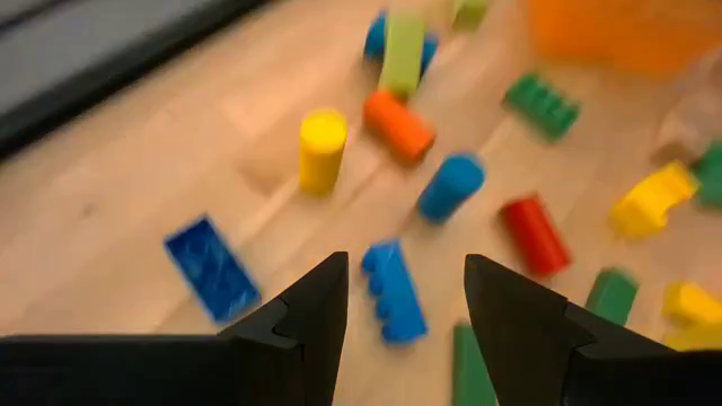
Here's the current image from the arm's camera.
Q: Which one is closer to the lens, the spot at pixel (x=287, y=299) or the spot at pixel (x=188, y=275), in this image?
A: spot at pixel (x=287, y=299)
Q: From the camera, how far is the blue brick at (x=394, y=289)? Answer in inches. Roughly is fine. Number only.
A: 9
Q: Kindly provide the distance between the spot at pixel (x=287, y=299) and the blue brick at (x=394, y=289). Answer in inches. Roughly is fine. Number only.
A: 7
